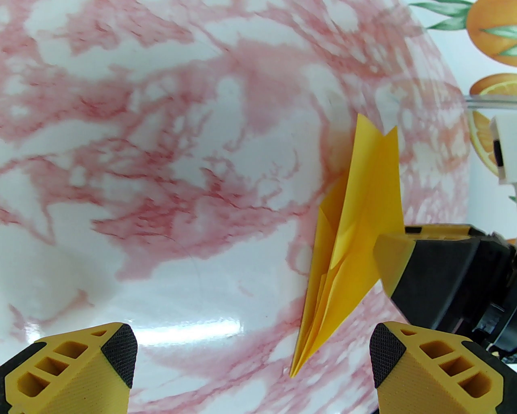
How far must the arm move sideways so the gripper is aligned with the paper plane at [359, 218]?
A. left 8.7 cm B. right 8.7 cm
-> B
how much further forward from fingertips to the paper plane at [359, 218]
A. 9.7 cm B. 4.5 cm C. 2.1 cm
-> A
